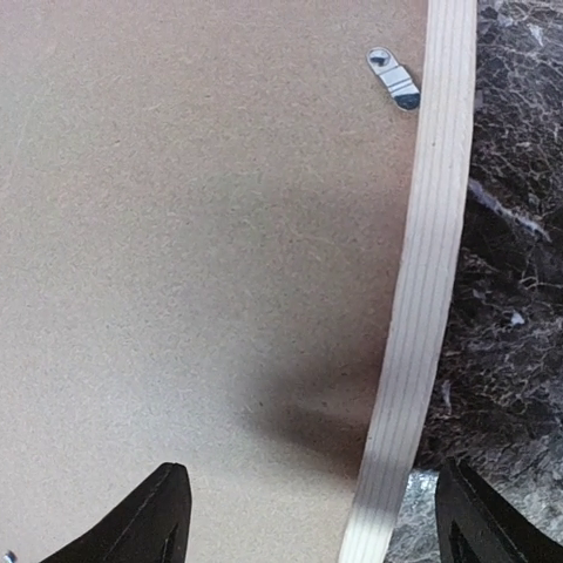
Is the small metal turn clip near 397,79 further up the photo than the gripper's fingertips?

Yes.

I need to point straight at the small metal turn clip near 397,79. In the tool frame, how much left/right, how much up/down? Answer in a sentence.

The sideways and vertical offset from the gripper's axis to the small metal turn clip near 397,79 is 2.4 centimeters right and 9.5 centimeters up.

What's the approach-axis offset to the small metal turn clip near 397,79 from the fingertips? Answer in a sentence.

Depth-wise, along the approach, the small metal turn clip near 397,79 lies in front of the fingers by 5.7 centimeters.

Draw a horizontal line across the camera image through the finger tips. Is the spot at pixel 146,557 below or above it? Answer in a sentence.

In the camera image, the spot at pixel 146,557 is below the finger tips.

